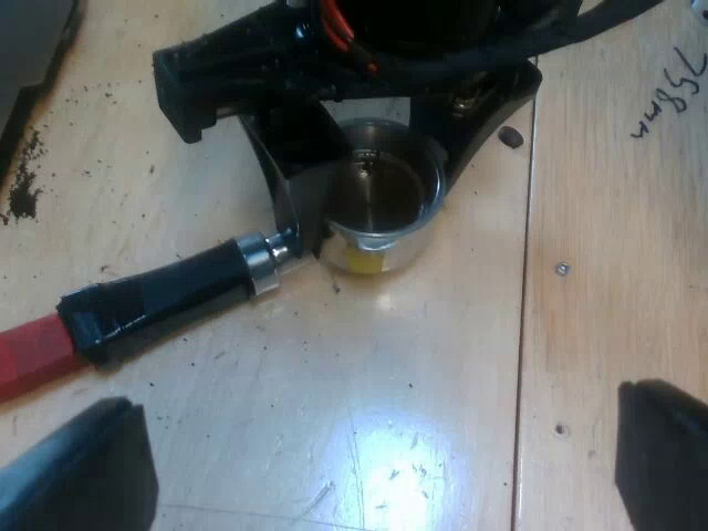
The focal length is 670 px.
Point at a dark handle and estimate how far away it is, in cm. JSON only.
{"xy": [100, 314], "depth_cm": 25.7}
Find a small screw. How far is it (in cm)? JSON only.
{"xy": [564, 268], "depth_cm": 29.9}
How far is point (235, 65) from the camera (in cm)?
19.1
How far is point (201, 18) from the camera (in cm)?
35.3
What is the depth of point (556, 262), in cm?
30.0
